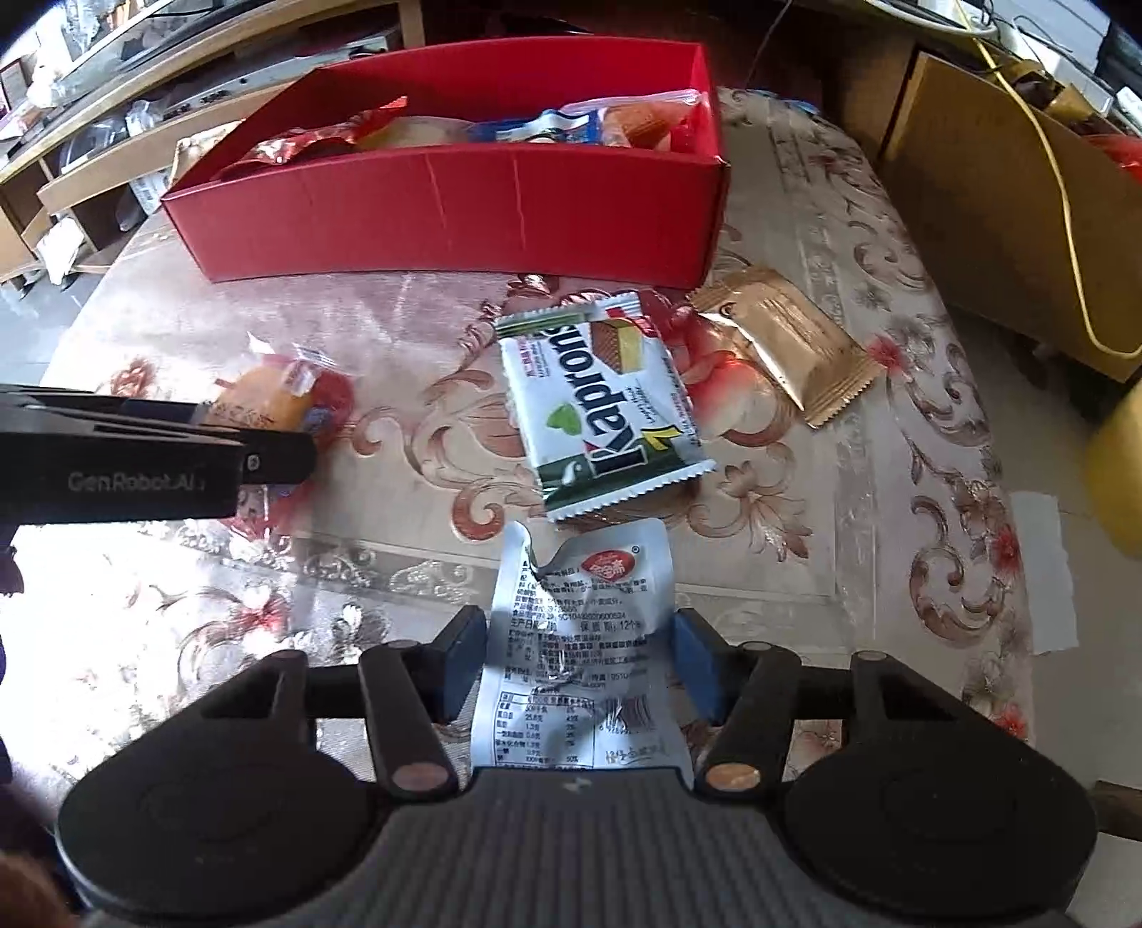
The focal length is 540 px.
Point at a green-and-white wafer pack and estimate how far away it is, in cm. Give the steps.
Location: (604, 402)
Opposite edges: (516, 427), (676, 372)
Apparent span = √((676 - 516)² + (427 - 372)²) = 169 px
Physical span ≈ 6.0 cm
Depth = focal length × physical span / apparent span = 540 × 6.0 / 169 = 19.2 cm
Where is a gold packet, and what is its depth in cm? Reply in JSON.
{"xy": [782, 342], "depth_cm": 20.0}
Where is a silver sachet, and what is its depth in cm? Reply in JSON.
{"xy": [582, 647], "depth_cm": 13.3}
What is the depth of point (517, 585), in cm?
14.2
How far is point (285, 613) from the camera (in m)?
0.17
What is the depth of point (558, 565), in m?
0.14
